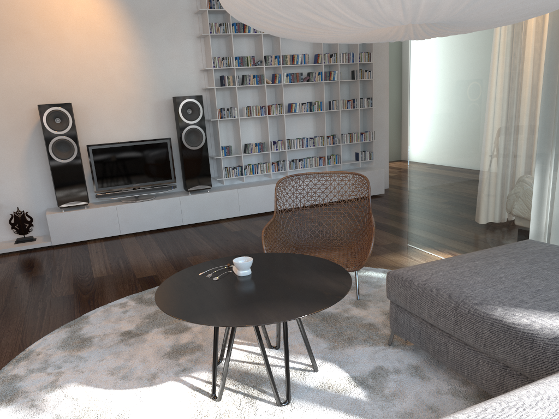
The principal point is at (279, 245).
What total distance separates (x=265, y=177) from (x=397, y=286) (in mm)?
3709

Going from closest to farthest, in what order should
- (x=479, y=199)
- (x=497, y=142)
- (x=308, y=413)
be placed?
1. (x=308, y=413)
2. (x=497, y=142)
3. (x=479, y=199)

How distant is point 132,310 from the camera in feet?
10.0

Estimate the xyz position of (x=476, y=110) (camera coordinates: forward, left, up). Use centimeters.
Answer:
(312, -128, 87)

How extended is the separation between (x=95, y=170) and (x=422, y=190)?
315 cm

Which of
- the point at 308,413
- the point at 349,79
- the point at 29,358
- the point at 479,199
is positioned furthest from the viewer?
the point at 349,79

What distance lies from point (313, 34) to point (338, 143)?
13.3ft

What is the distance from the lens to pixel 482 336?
1.81 m

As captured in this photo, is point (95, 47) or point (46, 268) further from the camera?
point (95, 47)

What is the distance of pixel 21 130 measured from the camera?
4.65 metres

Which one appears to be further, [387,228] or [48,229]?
[48,229]

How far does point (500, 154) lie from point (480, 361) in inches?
65.2

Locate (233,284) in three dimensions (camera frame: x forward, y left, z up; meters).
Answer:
(2.10, 0.20, -0.17)

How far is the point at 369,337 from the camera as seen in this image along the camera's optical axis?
2.52m

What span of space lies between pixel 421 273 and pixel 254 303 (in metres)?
0.83

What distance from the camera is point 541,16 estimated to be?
260cm

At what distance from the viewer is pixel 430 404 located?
195 cm

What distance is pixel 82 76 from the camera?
474 cm

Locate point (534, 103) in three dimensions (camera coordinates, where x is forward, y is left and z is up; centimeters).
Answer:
(273, -144, 81)

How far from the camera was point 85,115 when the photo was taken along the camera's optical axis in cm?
484

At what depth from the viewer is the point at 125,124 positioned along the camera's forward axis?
5.01 m

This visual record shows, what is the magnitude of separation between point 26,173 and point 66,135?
637 millimetres

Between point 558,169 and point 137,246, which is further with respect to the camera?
point 137,246
